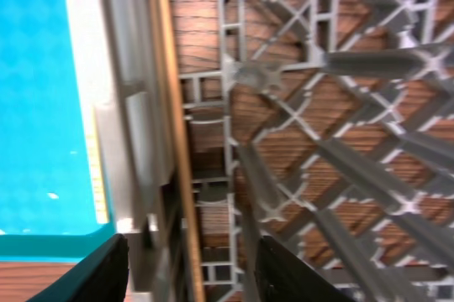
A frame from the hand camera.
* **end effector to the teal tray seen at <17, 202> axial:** 11 cm
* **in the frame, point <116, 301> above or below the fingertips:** below
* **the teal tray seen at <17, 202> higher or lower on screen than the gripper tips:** higher
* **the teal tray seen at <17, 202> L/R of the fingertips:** left
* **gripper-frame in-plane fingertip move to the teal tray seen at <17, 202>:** 14 cm to the left, 6 cm down
